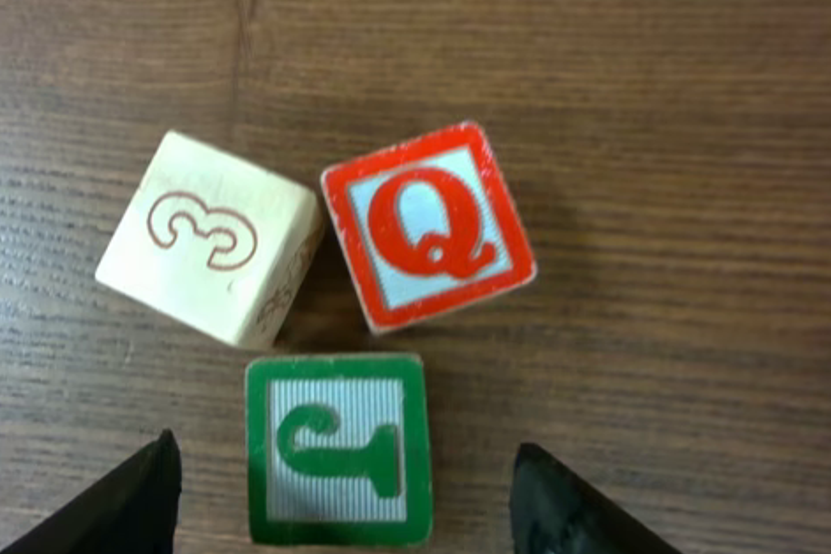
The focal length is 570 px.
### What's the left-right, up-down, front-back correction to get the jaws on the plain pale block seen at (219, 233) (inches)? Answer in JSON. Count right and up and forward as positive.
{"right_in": -0.9, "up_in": 1.3, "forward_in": 0.8}

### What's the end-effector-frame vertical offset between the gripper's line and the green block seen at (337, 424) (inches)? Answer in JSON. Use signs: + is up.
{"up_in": 0.3}

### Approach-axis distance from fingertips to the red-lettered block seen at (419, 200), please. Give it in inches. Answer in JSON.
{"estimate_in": 0.9}

